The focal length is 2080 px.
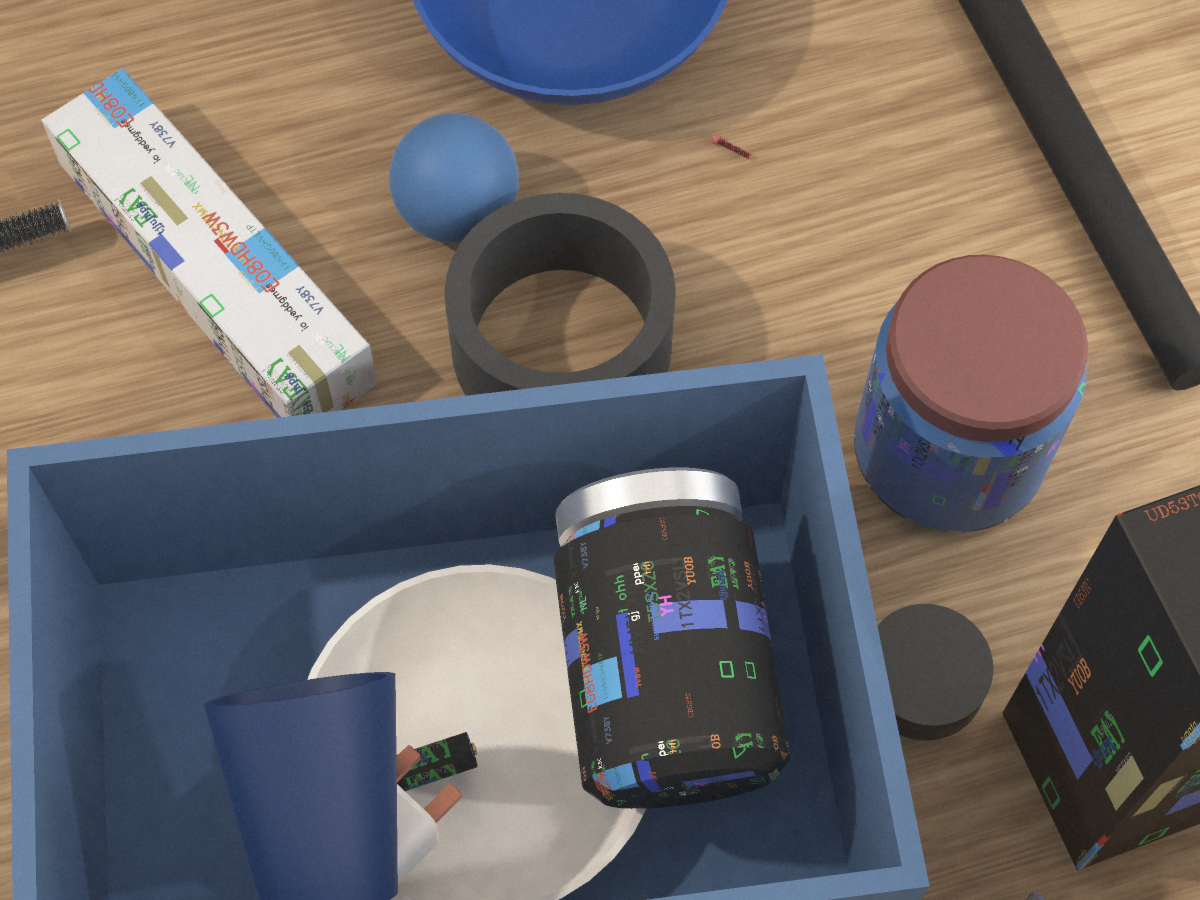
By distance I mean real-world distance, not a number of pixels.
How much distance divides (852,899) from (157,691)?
0.305 metres

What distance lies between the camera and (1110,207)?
91.0cm

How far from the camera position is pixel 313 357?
0.864 metres

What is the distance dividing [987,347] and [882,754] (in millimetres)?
176

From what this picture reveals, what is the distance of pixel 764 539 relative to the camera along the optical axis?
0.867 m

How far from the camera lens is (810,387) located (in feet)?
2.512

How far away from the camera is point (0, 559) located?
2.838 feet

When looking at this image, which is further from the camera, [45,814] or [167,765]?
[167,765]

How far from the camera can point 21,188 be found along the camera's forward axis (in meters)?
0.942

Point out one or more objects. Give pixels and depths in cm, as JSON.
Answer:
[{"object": "box", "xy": [210, 251], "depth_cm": 88.5}, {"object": "ball", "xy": [451, 175], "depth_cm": 88.3}]

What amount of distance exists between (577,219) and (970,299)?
177 millimetres

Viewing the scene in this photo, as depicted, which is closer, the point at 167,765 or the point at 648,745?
the point at 648,745

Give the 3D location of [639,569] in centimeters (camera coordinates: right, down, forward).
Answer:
(1.4, 4.3, 74.2)

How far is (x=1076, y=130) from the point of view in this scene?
92.6 cm

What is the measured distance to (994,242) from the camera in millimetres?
931

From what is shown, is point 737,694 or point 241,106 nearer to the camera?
point 737,694

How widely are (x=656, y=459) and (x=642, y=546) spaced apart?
3.13 inches

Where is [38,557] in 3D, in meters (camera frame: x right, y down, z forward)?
(-0.202, 0.039, 0.749)
